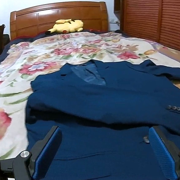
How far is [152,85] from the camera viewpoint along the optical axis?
0.37m

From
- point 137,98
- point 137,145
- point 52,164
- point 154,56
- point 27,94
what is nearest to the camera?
point 52,164

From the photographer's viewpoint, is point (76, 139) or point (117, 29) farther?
point (117, 29)

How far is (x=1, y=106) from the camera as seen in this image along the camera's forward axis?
0.34m

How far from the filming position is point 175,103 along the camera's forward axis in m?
0.29

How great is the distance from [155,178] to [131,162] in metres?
0.05

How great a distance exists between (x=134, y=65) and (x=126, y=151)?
41.2cm

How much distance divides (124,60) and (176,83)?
0.30m

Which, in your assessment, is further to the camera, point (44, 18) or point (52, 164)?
point (44, 18)

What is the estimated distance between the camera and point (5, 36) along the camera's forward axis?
1319mm

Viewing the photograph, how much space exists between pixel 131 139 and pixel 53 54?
30.12 inches

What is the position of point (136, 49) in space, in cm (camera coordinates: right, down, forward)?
(30.5, -27.4, 79.3)

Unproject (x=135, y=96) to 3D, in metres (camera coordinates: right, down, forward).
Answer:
(0.121, 0.016, 0.333)

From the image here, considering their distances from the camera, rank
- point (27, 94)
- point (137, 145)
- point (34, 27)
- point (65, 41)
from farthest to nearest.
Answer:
point (34, 27) > point (65, 41) > point (27, 94) > point (137, 145)

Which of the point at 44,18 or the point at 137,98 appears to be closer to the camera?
the point at 137,98

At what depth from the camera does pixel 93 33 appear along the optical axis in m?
1.48

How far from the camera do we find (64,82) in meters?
0.40

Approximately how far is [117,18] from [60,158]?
6.710 feet

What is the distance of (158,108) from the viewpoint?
0.908 ft

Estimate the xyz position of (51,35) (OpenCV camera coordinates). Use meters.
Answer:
(-0.462, -0.628, 1.375)

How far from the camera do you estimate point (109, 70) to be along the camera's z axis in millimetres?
508

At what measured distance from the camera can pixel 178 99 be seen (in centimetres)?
30.4

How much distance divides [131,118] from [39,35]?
1496 millimetres
